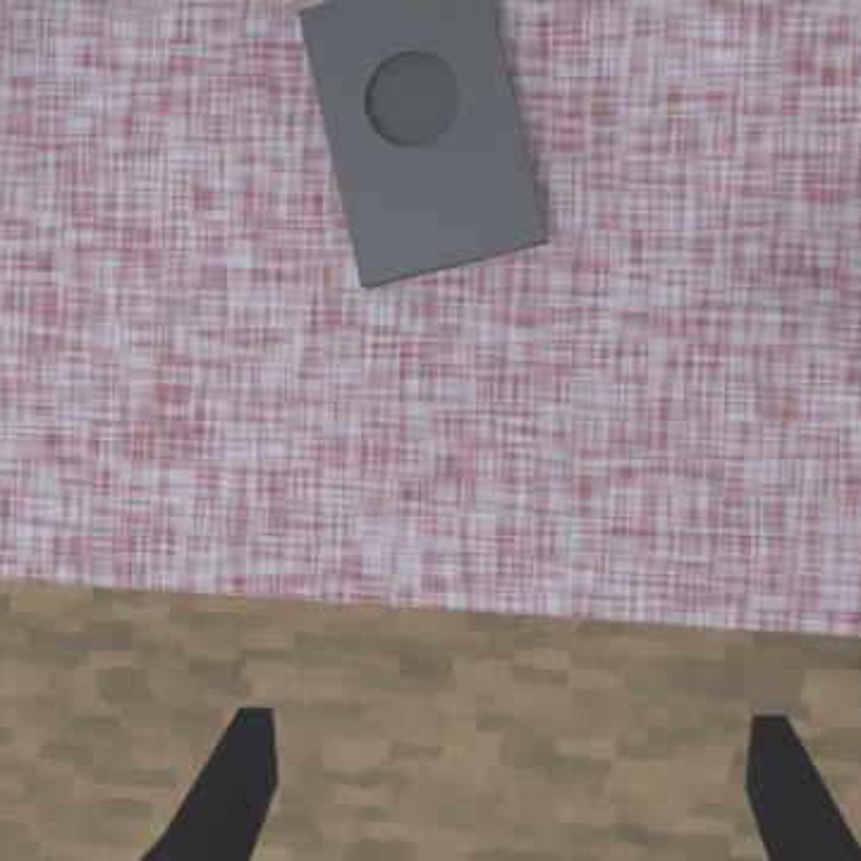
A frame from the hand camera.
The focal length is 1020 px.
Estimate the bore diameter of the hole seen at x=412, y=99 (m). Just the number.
0.035

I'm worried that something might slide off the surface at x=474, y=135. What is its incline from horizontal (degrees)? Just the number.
0

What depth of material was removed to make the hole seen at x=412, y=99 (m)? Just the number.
0.005

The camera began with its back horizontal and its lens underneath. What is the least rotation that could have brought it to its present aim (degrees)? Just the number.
11

